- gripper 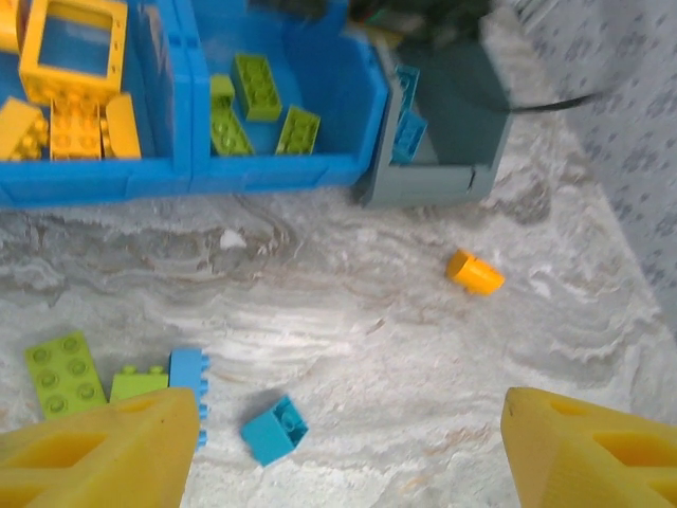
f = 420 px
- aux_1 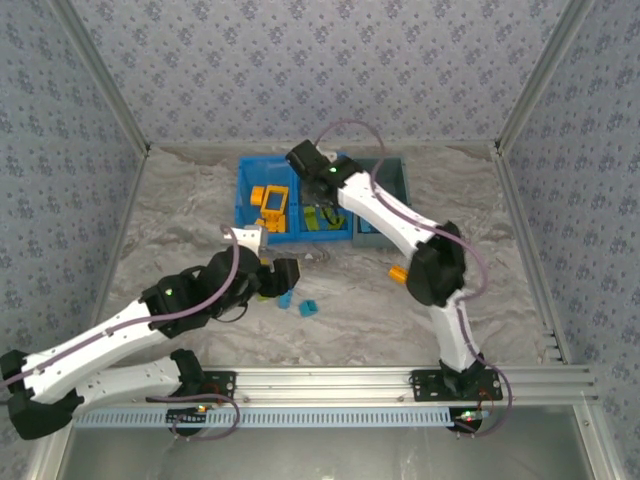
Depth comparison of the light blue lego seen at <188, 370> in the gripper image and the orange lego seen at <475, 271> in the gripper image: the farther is the orange lego.
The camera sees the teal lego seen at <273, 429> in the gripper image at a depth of 28.1 cm.
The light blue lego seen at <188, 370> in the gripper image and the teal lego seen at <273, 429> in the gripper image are 6.9 cm apart.
